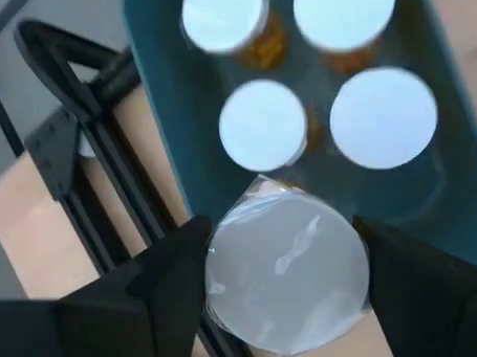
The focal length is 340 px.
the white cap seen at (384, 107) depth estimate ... 14.7 centimetres.
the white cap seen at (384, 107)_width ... 4.4 centimetres.
